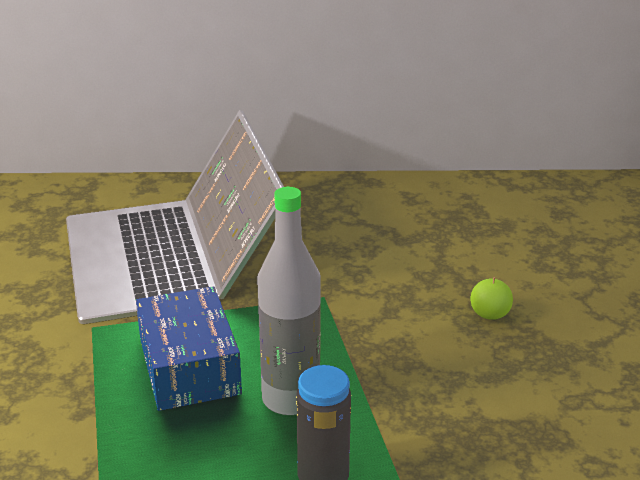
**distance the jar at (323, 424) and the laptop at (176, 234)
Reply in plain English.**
I get 62 cm.

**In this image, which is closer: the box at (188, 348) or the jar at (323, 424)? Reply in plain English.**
The jar is nearer.

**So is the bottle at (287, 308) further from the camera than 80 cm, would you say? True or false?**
true

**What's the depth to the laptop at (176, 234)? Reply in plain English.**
Depth: 157 cm.

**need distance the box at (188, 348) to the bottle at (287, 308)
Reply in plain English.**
It's about 17 cm.

